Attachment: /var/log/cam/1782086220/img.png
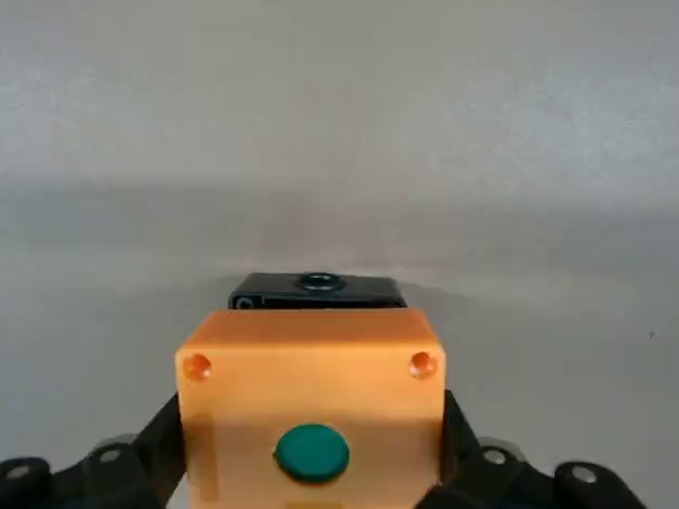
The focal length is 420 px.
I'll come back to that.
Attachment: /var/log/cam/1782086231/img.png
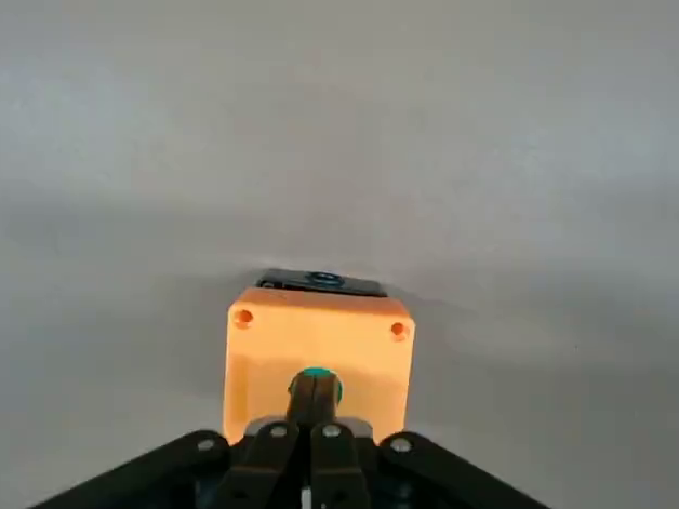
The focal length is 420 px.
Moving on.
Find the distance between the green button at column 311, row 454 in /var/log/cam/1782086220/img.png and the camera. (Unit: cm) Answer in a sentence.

That's 11.9 centimeters.

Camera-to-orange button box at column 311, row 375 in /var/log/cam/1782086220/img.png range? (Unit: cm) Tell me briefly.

Estimated at 11.5 centimeters.

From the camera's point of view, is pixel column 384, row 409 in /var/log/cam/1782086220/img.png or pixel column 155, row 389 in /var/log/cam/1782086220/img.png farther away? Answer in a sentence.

Pixel column 155, row 389 in /var/log/cam/1782086220/img.png is the farther one.

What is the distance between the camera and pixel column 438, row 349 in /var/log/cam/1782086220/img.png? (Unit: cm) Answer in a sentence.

It's roughly 11.7 centimeters from the lens.

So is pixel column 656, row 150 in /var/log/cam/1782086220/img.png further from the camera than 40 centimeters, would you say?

no

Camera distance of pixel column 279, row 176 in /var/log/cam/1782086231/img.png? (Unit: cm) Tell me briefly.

Depth: 24.1 centimeters.

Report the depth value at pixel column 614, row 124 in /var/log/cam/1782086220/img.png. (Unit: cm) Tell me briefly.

Roughly 18.1 centimeters.

